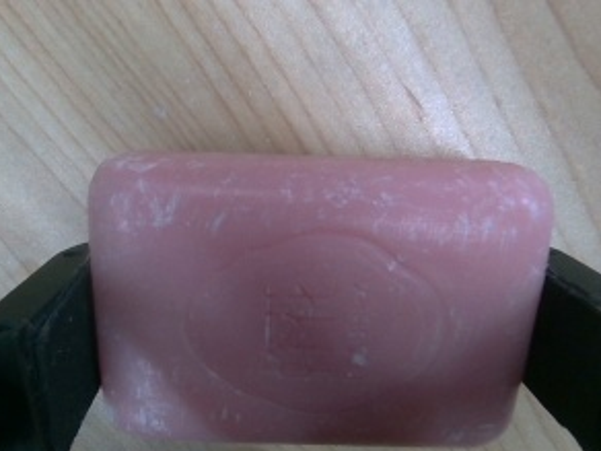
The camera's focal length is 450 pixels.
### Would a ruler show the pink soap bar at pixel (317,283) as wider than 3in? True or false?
false

